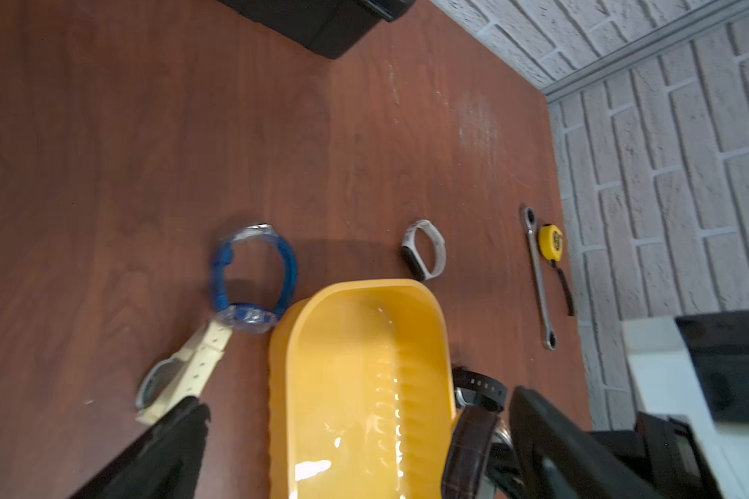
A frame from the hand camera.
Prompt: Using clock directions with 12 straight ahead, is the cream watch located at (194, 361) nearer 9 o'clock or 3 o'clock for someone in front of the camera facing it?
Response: 3 o'clock

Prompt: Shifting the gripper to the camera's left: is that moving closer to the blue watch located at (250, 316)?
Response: Yes

